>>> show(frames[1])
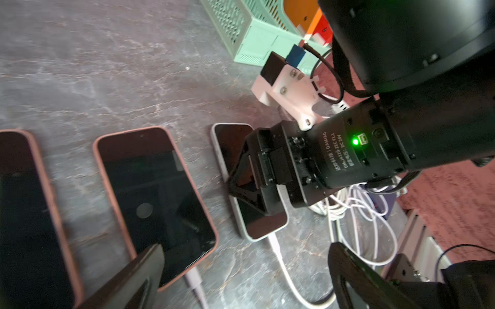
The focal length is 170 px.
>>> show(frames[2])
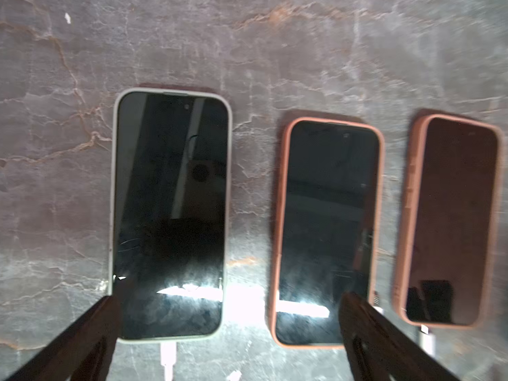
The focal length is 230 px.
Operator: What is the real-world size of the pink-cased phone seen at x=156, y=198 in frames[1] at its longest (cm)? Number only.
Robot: 15.3
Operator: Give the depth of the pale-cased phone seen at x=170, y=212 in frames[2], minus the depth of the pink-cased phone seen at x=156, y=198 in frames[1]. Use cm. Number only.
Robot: -2.9
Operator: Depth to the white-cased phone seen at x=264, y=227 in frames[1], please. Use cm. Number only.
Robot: 22.4
